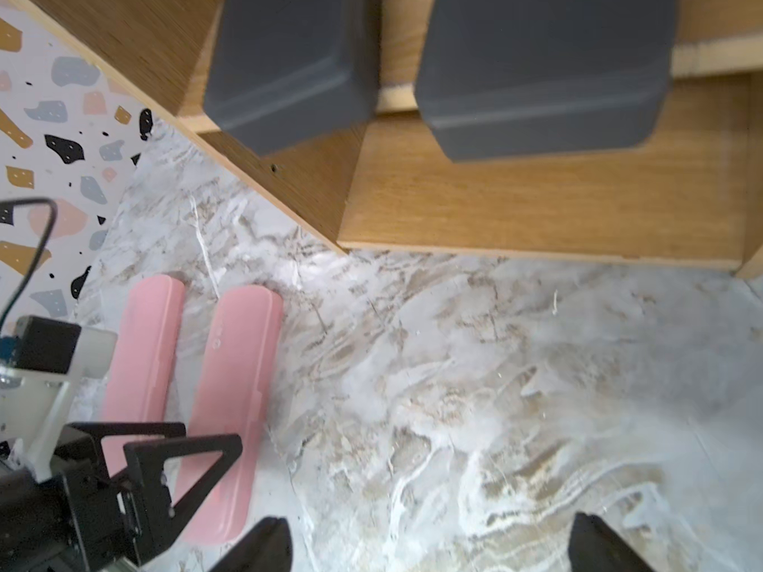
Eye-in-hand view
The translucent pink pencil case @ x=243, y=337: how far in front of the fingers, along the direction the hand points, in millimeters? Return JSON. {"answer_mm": 252}
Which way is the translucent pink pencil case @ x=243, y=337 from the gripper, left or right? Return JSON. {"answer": "left"}
